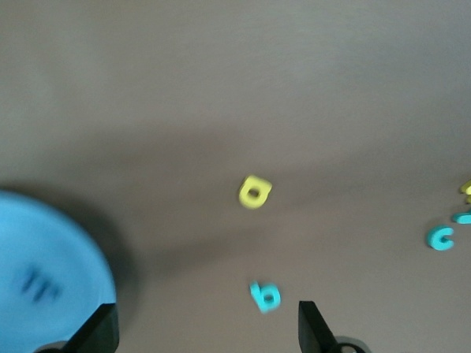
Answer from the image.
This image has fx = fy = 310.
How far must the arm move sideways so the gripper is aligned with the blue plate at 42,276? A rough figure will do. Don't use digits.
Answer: one hundred sixty-three millimetres to the left
